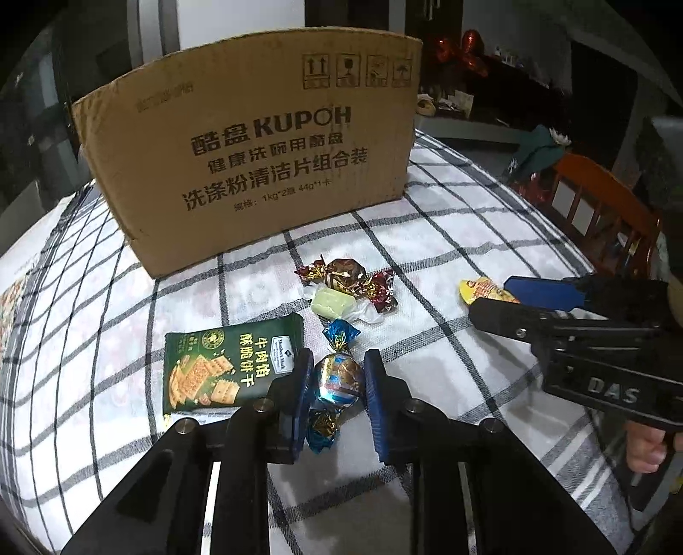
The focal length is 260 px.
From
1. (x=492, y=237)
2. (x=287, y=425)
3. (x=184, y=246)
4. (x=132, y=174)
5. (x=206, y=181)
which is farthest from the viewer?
(x=492, y=237)

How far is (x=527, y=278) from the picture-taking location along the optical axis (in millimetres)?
140

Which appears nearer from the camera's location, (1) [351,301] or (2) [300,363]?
(2) [300,363]

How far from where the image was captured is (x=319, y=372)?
0.370 feet

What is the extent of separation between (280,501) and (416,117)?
7.850 feet

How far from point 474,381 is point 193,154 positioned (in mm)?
208

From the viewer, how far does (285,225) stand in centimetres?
19.8

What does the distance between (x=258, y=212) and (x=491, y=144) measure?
10.100 ft

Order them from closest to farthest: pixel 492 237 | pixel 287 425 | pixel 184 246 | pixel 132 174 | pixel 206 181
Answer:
pixel 287 425
pixel 132 174
pixel 206 181
pixel 184 246
pixel 492 237

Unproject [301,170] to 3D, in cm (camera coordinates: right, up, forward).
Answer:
(-2.6, 8.3, 16.7)

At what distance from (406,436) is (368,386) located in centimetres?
3.3

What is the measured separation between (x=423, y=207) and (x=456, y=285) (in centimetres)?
9.5

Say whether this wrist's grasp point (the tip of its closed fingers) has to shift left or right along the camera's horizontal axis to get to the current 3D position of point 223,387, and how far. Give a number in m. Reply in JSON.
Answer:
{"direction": "left", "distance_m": 0.057}

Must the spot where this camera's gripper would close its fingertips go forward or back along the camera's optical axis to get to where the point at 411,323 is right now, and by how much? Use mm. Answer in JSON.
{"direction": "forward", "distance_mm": 22}

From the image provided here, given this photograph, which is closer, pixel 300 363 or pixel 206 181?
pixel 300 363

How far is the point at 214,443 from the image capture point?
0.063 m

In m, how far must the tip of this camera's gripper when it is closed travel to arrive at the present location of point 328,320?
0.030

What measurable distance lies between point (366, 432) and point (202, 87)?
19.8 cm

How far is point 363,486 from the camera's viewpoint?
9.7cm

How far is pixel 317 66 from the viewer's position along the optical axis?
0.369ft

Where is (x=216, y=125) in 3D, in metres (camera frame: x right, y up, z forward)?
(-0.069, 0.094, 0.116)

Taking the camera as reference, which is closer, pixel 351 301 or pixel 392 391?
pixel 392 391

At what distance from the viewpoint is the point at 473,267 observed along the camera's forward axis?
18.2cm

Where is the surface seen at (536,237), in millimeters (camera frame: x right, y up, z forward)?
(203, 55, 210)

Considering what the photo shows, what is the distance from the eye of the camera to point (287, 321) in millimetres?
142

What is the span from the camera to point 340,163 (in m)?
0.176

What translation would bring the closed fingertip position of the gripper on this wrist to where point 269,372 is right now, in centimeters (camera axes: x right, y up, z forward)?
(-3.3, -0.5, -1.0)
